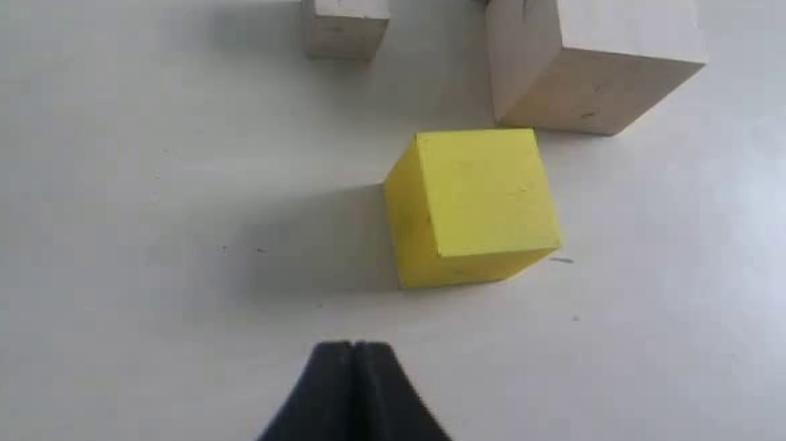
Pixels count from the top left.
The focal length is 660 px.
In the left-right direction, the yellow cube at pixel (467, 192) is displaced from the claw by 0.049 m to the right.
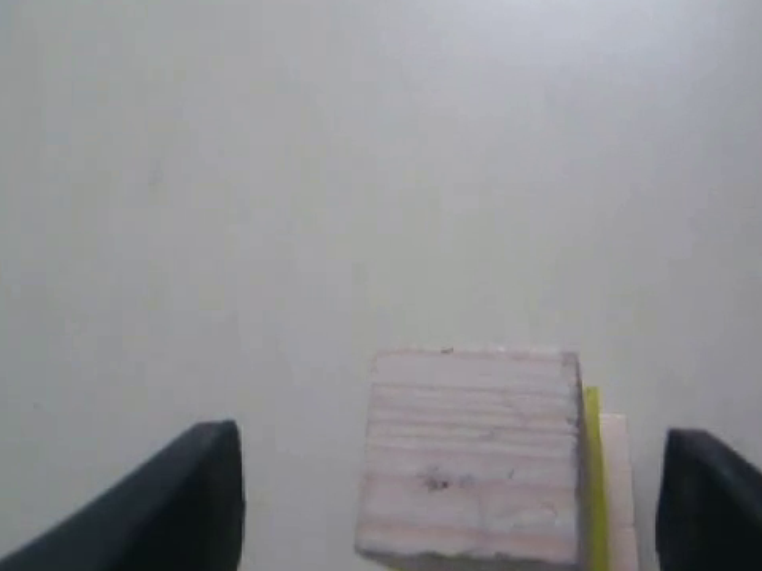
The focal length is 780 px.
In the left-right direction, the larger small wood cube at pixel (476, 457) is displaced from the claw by 0.004 m to the right.
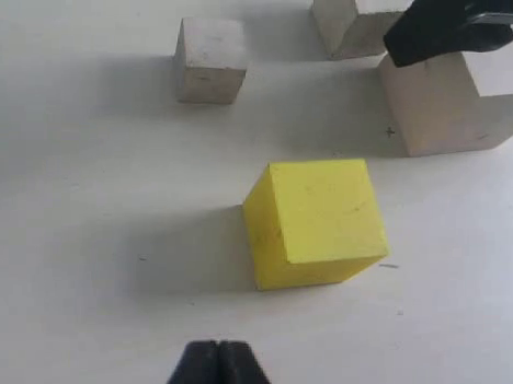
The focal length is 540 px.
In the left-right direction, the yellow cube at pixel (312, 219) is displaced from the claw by 0.050 m to the right.
